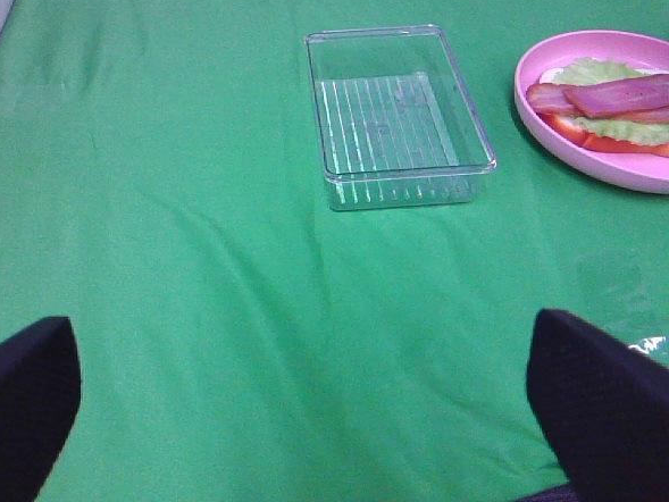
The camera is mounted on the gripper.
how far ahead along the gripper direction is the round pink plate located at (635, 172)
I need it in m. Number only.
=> 0.322
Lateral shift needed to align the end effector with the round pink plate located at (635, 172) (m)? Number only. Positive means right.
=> +0.267
